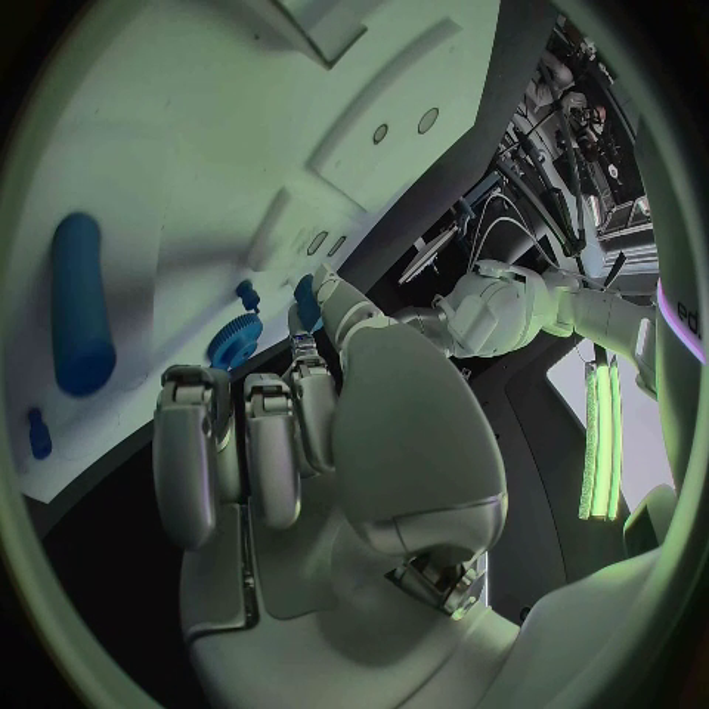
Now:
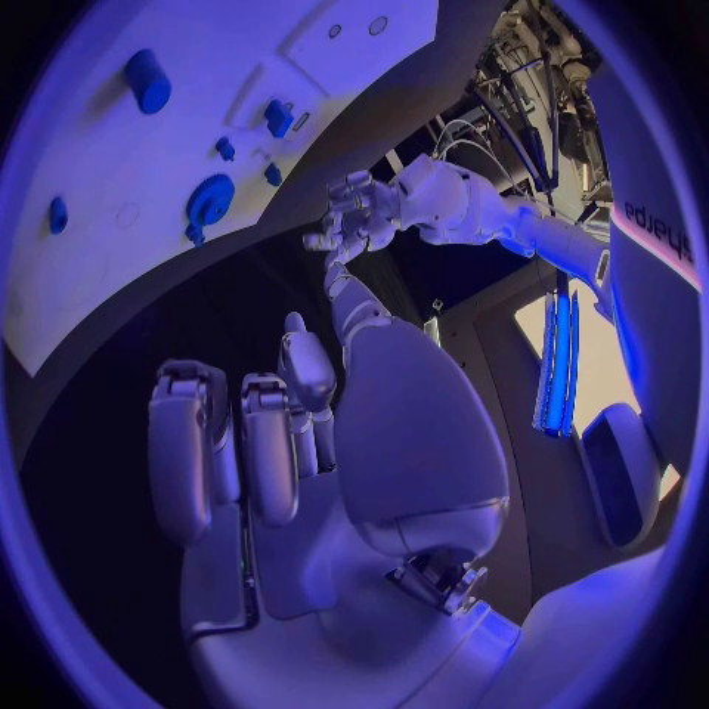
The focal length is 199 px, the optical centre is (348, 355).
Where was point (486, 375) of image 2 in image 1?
[522, 445]
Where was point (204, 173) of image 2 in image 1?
[224, 320]
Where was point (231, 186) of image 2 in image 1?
[258, 326]
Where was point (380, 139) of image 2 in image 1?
[411, 234]
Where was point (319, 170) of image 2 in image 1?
[352, 277]
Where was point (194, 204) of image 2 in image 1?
[216, 351]
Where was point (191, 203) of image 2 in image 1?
[212, 349]
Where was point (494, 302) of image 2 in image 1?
[524, 363]
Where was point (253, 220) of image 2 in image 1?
[283, 336]
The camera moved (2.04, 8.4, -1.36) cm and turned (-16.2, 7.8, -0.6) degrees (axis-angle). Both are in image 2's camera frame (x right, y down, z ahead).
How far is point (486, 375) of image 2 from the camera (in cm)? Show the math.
Same point in image 1: (522, 445)
Lens distortion: too large to triangulate
Estimated depth ~ 172.1 cm
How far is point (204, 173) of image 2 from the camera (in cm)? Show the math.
Same point in image 1: (224, 320)
Lens distortion: too large to triangulate
Estimated depth ~ 14.1 cm
